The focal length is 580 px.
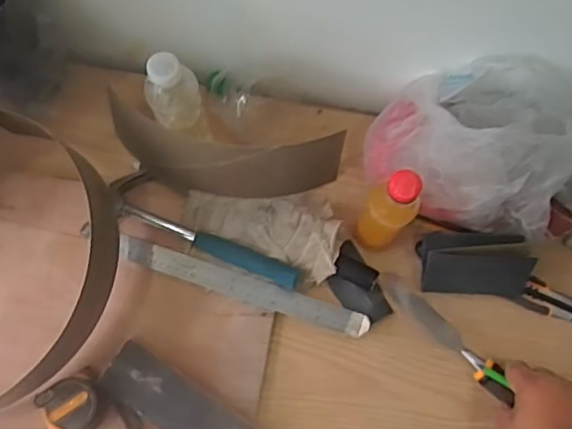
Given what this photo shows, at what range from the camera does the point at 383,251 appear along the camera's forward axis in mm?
693

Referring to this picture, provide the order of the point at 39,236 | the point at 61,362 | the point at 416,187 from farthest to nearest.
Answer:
the point at 39,236
the point at 61,362
the point at 416,187

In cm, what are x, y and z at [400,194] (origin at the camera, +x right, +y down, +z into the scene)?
(10.4, -1.8, 53.0)

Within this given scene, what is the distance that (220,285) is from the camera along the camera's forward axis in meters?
0.668

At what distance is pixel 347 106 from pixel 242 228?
20.6cm

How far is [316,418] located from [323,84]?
0.389 meters

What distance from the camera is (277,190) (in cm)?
68.0

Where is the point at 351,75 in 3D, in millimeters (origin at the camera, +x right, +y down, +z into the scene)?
(79, -169, 702)

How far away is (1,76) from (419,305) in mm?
543

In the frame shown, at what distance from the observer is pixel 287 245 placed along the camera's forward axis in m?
0.658

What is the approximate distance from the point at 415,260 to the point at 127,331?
1.115 ft

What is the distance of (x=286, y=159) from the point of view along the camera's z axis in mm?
643

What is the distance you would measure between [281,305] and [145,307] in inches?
6.11

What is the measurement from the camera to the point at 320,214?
26.67 inches

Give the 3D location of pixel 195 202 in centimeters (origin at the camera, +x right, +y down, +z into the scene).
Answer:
(-10.8, -1.4, 69.2)

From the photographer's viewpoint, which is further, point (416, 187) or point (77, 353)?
point (77, 353)

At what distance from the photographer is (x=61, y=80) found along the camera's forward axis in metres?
0.709

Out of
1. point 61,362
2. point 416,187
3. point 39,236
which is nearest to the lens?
point 416,187

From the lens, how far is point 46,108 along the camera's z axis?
2.300ft

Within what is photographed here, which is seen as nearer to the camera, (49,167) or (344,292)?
(344,292)

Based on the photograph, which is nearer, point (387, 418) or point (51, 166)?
point (387, 418)

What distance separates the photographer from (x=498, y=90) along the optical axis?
648 mm

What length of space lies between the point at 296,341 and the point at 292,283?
0.065m
